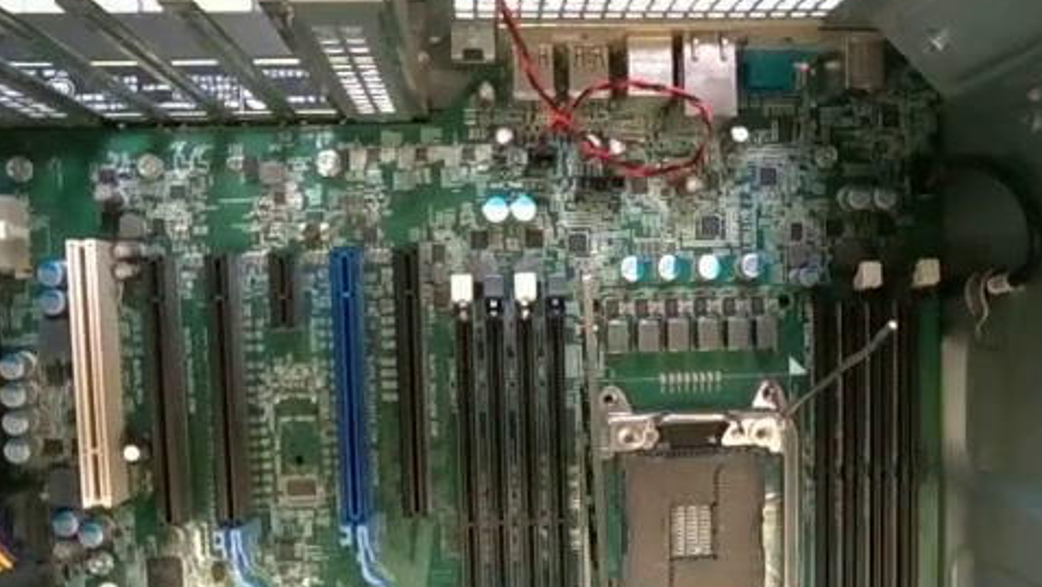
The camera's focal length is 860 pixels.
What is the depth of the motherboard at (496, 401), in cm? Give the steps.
Actual span ≈ 31.9 cm
Opposite edges: (8, 452), (936, 357)
Apparent span = √((936 - 8)² + (452 - 357)²) = 933 px
Depth = focal length × actual span / apparent span = 860 × 31.9 / 933 = 29.4 cm
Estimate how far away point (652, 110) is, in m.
0.288
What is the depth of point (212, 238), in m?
0.287
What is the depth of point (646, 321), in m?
0.292
